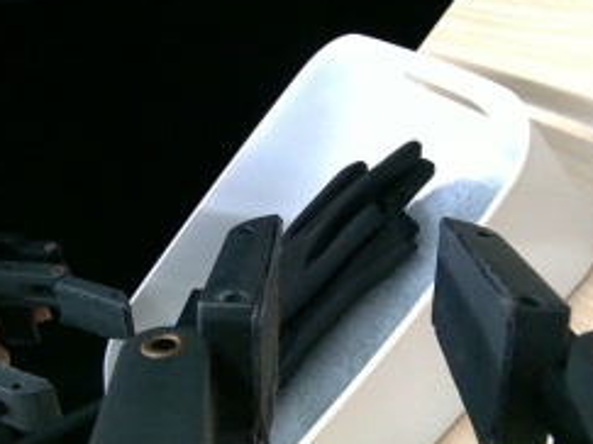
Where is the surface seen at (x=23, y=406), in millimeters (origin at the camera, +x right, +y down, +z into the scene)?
(-100, 68, 196)

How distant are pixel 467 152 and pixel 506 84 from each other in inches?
2.55

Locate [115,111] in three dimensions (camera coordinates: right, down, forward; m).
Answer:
(-0.309, -0.191, 0.914)

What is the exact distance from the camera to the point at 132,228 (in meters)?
1.018

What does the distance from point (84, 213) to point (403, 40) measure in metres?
0.687

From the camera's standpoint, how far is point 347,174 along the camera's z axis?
0.308 meters

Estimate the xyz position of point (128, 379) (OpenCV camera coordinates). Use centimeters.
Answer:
(-2.0, 1.8, 6.2)

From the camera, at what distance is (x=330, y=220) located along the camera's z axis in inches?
10.31

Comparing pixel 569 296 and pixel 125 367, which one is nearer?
pixel 125 367

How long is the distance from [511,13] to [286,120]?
180 mm

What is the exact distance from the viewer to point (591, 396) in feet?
0.200

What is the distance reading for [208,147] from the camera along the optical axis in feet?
3.276

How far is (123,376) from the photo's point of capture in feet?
0.204

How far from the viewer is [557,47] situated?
32.7 centimetres

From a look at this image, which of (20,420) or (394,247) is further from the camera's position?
(394,247)

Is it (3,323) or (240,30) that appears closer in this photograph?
(3,323)

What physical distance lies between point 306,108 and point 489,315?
29.3cm

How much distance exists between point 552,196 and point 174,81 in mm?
814

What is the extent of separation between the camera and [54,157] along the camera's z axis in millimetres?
914

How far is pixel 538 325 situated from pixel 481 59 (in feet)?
1.129

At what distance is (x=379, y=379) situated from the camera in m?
0.202

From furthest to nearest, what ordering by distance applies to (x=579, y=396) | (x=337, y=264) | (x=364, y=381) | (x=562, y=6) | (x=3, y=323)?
(x=562, y=6) → (x=3, y=323) → (x=337, y=264) → (x=364, y=381) → (x=579, y=396)

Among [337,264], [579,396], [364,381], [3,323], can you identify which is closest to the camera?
[579,396]
